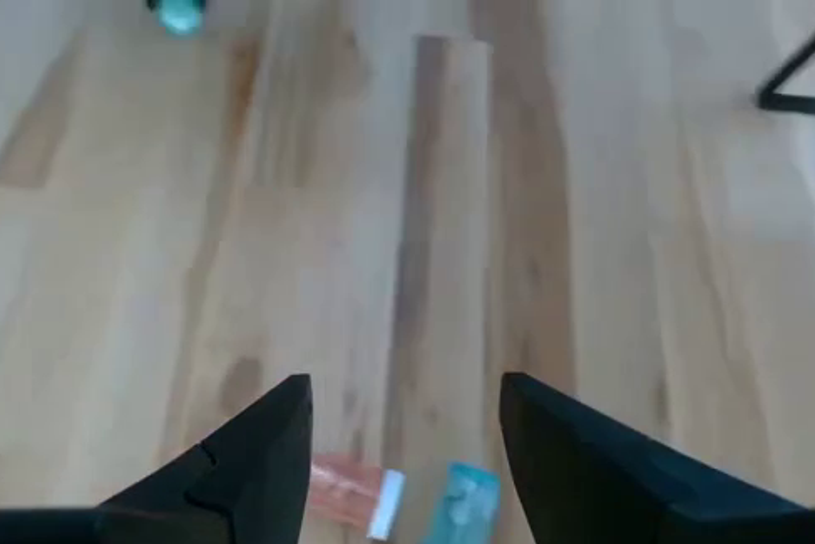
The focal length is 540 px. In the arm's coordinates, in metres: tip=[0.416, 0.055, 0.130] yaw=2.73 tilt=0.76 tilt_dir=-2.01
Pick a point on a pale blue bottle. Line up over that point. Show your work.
Pale blue bottle: pixel (452, 528)
Where the gripper would land: (379, 466)
Offset right in the image ≈ 0.028 m
Offset up in the image ≈ -0.025 m
Image right, in the arm's axes = (cos(yaw), sin(yaw)) = (cos(2.73), sin(2.73)) = (-0.916, 0.400)
Image up, in the arm's axes = (-sin(yaw), cos(yaw)) = (-0.400, -0.916)
Move = offset right × image right + offset up × image up = 0.028 × (-0.916, 0.400) + (-0.025) × (-0.400, -0.916) = (-0.016, 0.034) m
Target = tip + move = (0.416, 0.055) + (-0.016, 0.034) = (0.400, 0.089) m
Length of the move = √((-0.016)² + 0.034²) = 0.038 m
Lined up already (within 0.02 m)? 0.038 ≥ 0.02, so no
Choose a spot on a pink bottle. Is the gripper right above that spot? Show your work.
Pink bottle: pixel (350, 496)
Where the gripper would land: (379, 466)
Offset right in the image ≈ -0.012 m
Offset up in the image ≈ -0.012 m
Image right, in the arm's axes = (cos(yaw), sin(yaw)) = (cos(2.73), sin(2.73)) = (-0.916, 0.400)
Image up, in the arm's axes = (-sin(yaw), cos(yaw)) = (-0.400, -0.916)
Move = offset right × image right + offset up × image up = -0.012 × (-0.916, 0.400) + (-0.012) × (-0.400, -0.916) = (0.016, 0.006) m
Target = tip + move = (0.416, 0.055) + (0.016, 0.006) = (0.432, 0.061) m
Length of the move = √(0.016² + 0.006²) = 0.017 m
Lined up (within 0.02 m)? 0.017 < 0.02, so yes
